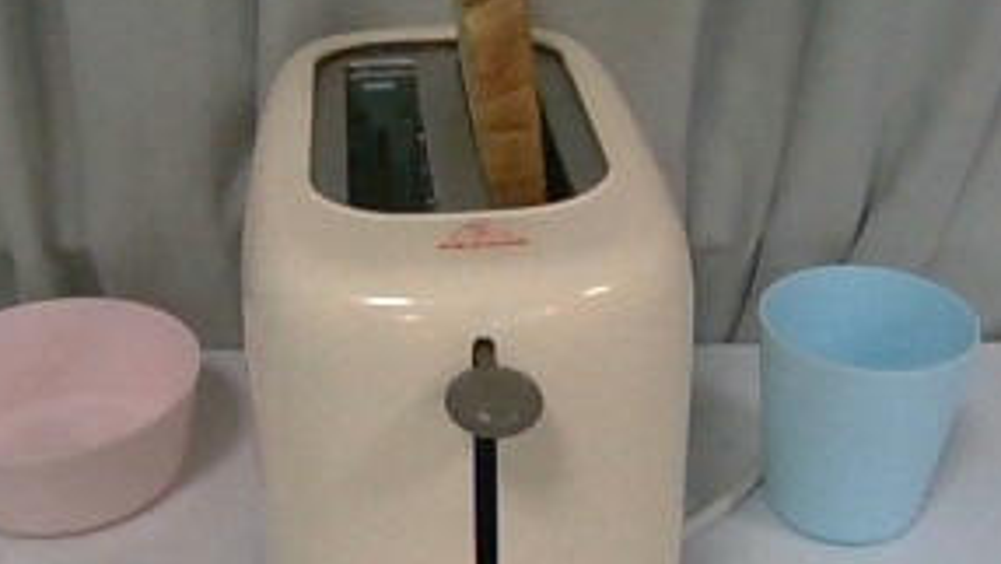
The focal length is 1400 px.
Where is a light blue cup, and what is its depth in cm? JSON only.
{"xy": [852, 464], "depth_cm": 48.6}
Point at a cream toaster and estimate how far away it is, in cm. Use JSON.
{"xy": [470, 369], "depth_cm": 35.0}
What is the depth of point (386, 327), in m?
0.359
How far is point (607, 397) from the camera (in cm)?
37.0
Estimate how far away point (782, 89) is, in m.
0.547
